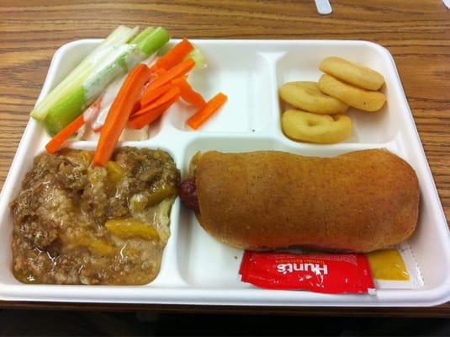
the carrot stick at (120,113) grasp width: 1.3cm
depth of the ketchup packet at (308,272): 33.9cm
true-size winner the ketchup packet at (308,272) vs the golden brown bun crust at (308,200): the golden brown bun crust
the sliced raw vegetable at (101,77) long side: 10.2cm
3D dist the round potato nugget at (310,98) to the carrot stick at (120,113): 12.6cm
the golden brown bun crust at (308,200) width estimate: 5.1cm
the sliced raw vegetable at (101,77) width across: 1.8cm
